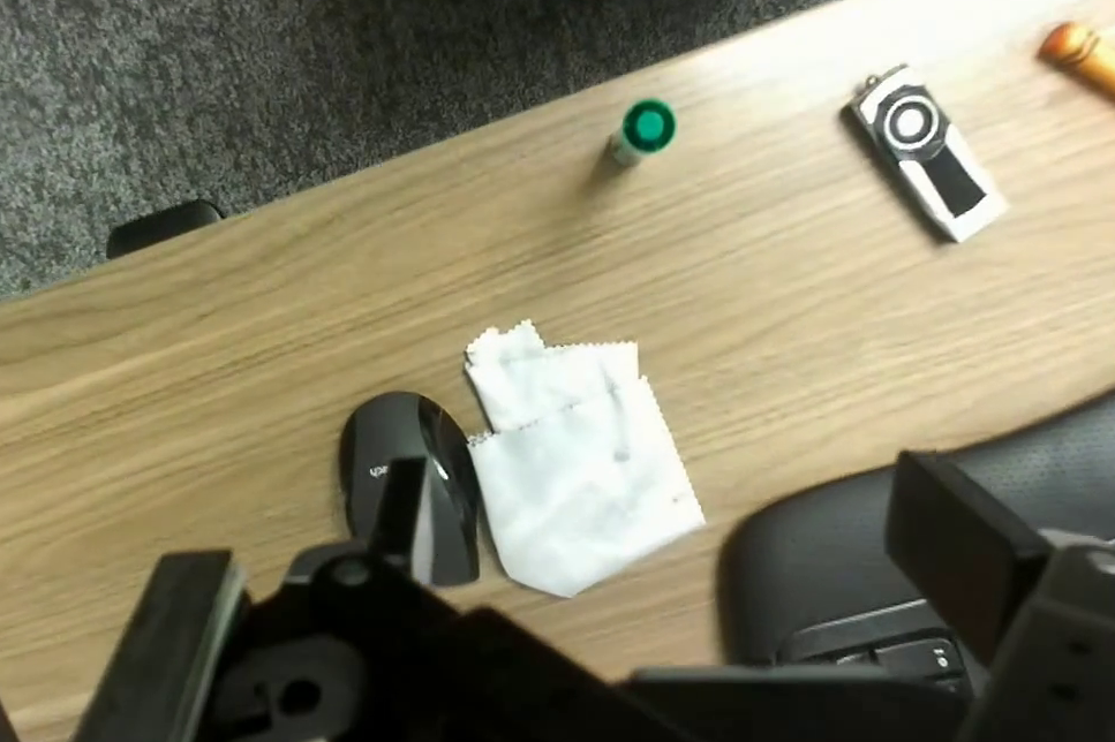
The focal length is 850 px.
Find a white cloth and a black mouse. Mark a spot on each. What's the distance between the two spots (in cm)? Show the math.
White cloth: pixel (581, 474), depth ~ 44.6 cm
Black mouse: pixel (401, 428), depth ~ 42.4 cm
Difference across the image ~ 9.5 cm
Depth difference = 44.6 - 42.4 = 2.2 cm
Total distance = sqrt(difference across the image**2 + depth difference**2) = sqrt(9.5**2 + 2.2**2) = 9.8 cm
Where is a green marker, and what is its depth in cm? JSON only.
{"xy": [642, 136], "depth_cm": 36.7}
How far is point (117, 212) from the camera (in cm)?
119.7
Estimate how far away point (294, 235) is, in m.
0.438
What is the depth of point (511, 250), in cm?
43.1
